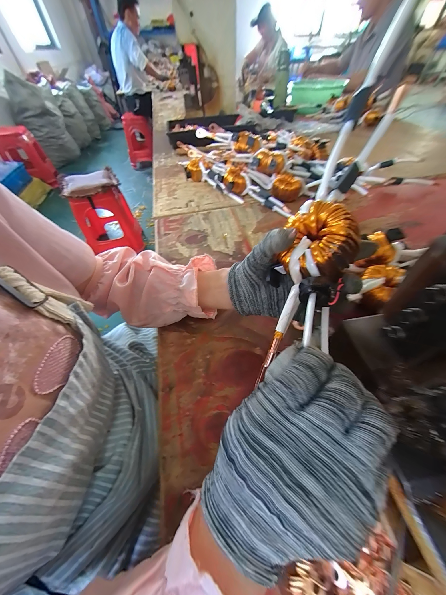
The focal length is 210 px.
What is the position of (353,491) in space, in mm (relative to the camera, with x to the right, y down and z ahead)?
(58, 86, 93)

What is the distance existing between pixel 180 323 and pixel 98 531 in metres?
0.263

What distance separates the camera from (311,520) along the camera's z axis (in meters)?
0.093

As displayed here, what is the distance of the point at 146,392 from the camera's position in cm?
35.9

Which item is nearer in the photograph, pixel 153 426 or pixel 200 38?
pixel 153 426

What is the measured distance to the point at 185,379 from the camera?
0.890 ft

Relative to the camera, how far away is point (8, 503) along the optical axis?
0.127 meters

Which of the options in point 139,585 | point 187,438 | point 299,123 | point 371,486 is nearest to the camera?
point 371,486

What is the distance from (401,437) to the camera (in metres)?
0.167

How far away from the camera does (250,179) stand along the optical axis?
0.556 meters

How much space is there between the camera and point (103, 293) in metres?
0.287

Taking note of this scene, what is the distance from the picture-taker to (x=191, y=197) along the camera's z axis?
60.3cm

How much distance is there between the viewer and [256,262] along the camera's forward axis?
222 millimetres

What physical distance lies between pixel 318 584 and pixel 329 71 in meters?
2.400

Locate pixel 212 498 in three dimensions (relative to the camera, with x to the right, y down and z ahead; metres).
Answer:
(-0.006, 0.123, 0.127)

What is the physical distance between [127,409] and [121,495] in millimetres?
94

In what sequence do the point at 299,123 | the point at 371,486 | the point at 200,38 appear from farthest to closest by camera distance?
the point at 299,123 → the point at 200,38 → the point at 371,486

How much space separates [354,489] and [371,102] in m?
1.447

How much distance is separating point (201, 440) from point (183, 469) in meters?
0.030

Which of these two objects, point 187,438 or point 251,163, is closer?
point 187,438

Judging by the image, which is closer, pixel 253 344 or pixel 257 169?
pixel 253 344

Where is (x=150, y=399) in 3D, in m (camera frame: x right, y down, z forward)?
(-0.125, 0.174, 0.356)

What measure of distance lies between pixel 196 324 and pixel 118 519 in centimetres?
26.2
